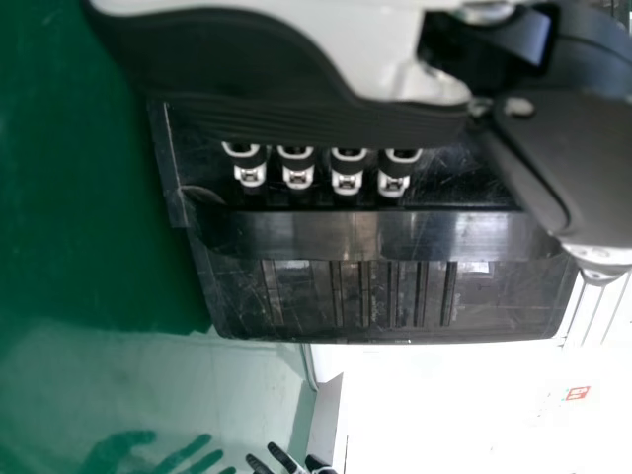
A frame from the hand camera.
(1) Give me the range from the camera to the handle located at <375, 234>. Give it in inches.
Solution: About 6.8 inches.
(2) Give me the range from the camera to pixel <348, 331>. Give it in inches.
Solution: About 9.9 inches.
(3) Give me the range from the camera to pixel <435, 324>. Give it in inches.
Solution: About 9.6 inches.
